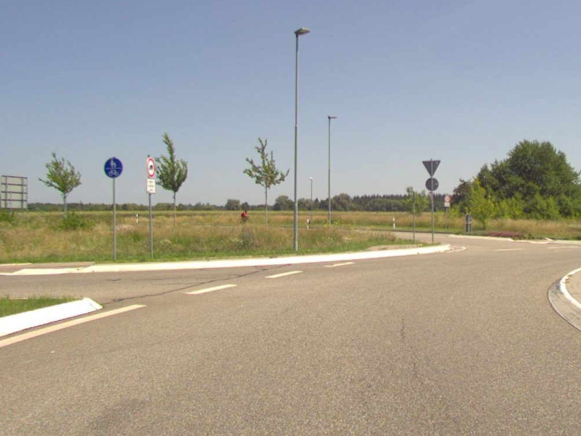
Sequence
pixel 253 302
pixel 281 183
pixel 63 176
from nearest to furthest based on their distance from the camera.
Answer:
pixel 253 302 → pixel 281 183 → pixel 63 176

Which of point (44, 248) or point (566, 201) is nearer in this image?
point (44, 248)

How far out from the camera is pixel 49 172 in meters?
51.2

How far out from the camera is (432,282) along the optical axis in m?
11.9

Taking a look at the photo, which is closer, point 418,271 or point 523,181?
point 418,271

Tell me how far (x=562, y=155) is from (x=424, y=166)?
54.2 m

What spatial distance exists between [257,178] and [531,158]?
48.2 m

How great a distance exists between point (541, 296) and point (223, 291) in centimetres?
571

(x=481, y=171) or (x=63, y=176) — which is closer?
(x=63, y=176)

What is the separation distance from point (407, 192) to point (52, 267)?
2357 inches

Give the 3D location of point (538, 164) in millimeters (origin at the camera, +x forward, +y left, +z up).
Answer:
(71110, -31449, 6676)

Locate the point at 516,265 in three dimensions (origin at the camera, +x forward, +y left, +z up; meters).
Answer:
(15.21, -6.10, -1.24)

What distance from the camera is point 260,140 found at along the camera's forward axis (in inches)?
1481

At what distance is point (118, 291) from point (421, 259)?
9.83 metres

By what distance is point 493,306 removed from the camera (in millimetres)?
8547

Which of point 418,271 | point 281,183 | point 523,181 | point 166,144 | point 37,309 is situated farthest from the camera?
point 523,181

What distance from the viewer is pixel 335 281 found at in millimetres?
12583

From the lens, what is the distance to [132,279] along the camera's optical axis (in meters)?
14.2

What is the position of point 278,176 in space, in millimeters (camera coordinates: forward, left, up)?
(36225, 712, 2534)

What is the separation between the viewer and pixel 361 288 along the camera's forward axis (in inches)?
447

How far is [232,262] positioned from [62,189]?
39.9 m

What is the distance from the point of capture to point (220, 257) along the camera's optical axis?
17988 mm

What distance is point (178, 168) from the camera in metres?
45.9
